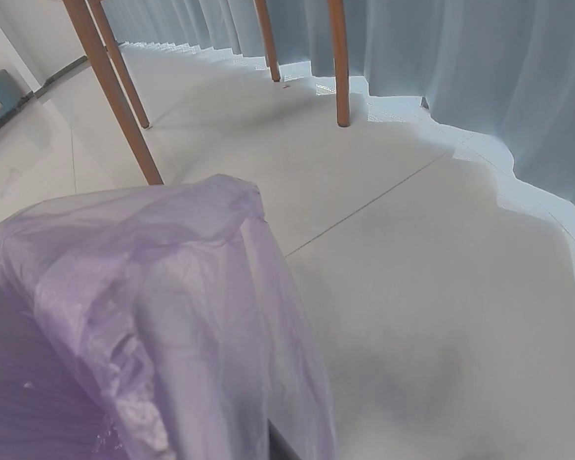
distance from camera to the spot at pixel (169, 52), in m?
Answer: 1.365 meters
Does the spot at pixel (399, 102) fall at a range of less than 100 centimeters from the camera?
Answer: yes
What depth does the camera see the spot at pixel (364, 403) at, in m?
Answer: 0.249 meters
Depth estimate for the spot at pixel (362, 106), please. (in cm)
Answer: 60.9 centimeters
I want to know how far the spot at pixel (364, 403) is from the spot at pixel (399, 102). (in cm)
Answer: 64.4 centimeters
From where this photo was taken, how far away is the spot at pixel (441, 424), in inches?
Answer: 8.9 inches
